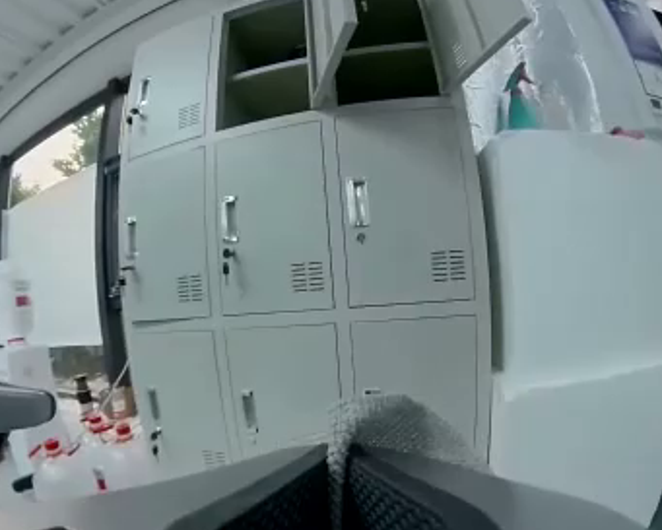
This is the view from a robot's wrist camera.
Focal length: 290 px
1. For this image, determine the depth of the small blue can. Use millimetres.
I don't see any small blue can in this image.
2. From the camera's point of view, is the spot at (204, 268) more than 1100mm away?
no
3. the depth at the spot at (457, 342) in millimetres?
548mm
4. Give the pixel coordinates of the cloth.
(385, 428)
